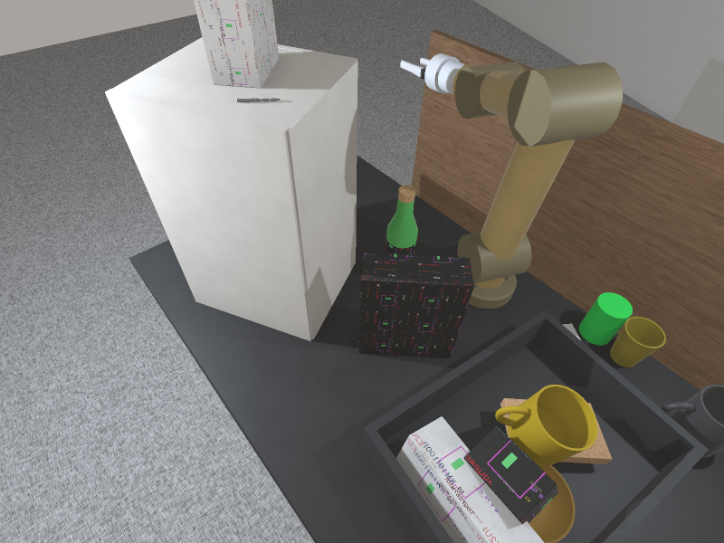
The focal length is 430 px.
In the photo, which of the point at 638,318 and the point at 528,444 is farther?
the point at 638,318

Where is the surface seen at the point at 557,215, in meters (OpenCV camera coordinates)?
(0.520, -0.148, 1.138)

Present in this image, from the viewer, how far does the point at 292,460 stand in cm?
66.9

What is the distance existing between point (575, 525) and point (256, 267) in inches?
24.21

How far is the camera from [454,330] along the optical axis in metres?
0.729

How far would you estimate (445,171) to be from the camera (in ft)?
4.536

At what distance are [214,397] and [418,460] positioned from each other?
1114 millimetres

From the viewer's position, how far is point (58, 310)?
1763mm

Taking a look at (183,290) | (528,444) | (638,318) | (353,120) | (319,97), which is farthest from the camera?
(183,290)

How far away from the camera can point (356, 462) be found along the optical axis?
0.668 meters

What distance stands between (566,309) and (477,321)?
19.4 cm

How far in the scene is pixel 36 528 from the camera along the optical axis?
48.87 inches

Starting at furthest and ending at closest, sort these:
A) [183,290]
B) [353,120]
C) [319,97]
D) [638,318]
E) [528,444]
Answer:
[183,290] > [638,318] > [353,120] > [528,444] > [319,97]

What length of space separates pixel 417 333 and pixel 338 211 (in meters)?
0.253

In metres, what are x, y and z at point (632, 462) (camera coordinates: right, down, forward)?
(0.426, 0.302, 0.673)

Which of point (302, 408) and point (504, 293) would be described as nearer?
point (302, 408)

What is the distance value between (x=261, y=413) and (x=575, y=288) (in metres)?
0.929

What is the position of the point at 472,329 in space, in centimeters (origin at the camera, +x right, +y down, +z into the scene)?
(21.9, 11.5, 84.1)

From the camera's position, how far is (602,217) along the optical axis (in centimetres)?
104.1

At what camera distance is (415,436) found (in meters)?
0.609

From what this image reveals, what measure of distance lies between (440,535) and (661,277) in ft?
2.693

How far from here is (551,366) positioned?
787 millimetres

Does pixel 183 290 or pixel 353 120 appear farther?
pixel 183 290
